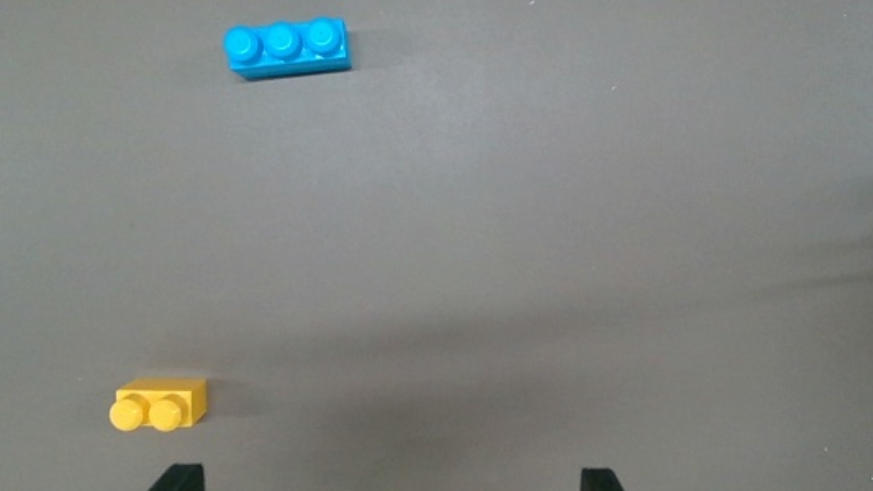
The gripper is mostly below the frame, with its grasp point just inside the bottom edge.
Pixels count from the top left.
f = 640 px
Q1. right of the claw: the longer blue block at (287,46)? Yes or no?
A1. no

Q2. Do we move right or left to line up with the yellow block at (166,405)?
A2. Should be left.

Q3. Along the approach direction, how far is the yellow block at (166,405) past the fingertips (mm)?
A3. About 337 millimeters.

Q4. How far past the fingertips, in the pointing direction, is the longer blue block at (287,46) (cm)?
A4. I'd say 34.4 centimeters.

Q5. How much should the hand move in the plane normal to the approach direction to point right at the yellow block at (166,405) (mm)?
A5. Shift 208 millimeters left and 100 millimeters down.

